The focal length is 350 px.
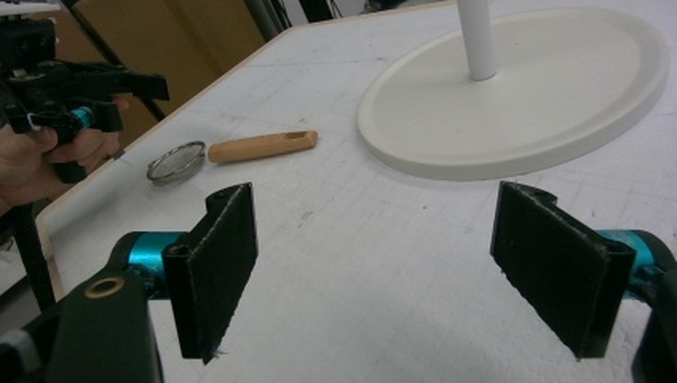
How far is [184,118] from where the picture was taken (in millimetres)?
528

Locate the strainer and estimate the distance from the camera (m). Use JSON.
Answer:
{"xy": [232, 152], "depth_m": 0.335}

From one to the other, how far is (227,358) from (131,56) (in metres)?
1.88

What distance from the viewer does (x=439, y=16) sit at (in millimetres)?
417

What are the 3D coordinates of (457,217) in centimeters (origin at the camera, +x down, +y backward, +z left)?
(1.5, -19.2, -6.6)

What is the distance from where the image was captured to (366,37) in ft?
1.53

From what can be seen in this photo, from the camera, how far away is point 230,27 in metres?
1.96

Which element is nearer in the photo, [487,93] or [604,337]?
[604,337]

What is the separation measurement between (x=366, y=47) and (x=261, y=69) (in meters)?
0.20

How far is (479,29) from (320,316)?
0.700ft

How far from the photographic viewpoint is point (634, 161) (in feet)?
0.57

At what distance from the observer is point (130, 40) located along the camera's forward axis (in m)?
1.64

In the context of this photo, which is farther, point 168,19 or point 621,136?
point 168,19

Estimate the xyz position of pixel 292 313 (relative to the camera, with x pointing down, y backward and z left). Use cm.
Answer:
(6.7, -18.9, 2.5)

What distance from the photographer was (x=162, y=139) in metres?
0.50

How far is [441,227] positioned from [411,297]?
44 mm

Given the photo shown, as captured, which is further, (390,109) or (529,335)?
(390,109)

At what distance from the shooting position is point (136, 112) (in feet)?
5.58
